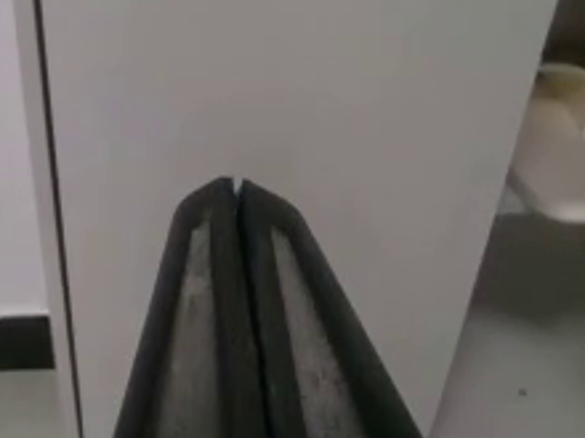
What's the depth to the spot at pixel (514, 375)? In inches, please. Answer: 28.3 in
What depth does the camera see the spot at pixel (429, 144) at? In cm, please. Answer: 44.2 cm
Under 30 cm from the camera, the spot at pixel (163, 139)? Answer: no
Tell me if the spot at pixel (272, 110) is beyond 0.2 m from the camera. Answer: yes
